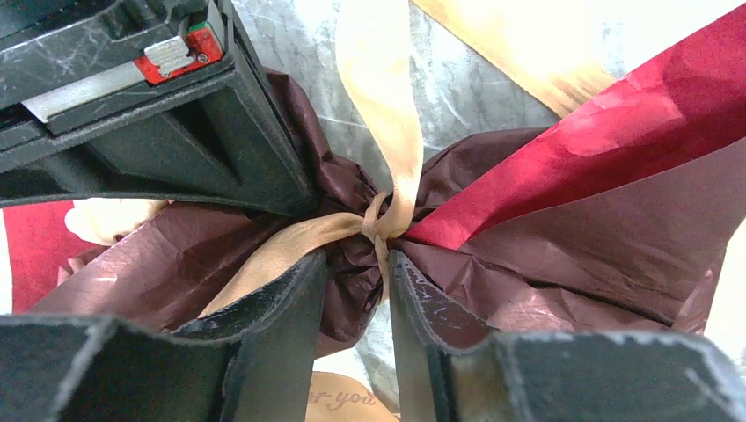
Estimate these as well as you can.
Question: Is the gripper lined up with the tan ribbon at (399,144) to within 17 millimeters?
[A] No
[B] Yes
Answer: A

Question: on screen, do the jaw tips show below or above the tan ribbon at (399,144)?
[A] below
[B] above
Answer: A

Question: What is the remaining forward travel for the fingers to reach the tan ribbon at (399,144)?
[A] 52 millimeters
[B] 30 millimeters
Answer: B

